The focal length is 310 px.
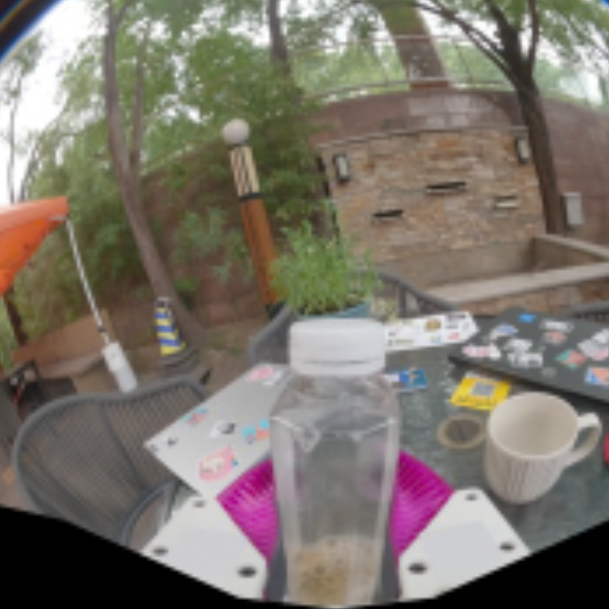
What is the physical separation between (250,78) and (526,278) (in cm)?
297.2

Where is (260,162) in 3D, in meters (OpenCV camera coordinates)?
(-0.418, -1.281, 2.536)

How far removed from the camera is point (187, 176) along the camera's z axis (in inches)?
109.14

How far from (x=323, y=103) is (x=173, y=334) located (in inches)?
111.61

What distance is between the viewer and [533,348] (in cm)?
39.1

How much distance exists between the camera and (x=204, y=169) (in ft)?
8.963

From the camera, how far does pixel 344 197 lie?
3128 mm

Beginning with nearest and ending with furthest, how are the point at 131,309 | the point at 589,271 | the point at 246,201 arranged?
the point at 589,271 < the point at 246,201 < the point at 131,309

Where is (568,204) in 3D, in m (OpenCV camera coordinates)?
(3.193, -1.362, 2.536)

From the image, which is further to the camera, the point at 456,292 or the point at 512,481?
the point at 456,292

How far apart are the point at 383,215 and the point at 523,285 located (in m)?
1.890

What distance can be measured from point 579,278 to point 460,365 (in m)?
1.745

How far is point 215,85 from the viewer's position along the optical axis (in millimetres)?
2425

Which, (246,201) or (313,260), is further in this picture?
(246,201)

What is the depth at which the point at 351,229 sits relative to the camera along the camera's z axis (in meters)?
3.223

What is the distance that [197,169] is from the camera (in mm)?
2741

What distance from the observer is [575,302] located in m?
1.390

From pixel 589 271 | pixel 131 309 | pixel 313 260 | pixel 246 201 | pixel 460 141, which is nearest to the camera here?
pixel 313 260

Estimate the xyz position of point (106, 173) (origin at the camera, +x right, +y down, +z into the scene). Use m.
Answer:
(-2.242, -1.501, 2.602)

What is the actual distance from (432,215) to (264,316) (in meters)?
2.203

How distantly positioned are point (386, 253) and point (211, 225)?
73.43 inches

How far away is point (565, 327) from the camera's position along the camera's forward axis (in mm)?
404

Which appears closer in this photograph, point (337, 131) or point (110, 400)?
point (110, 400)
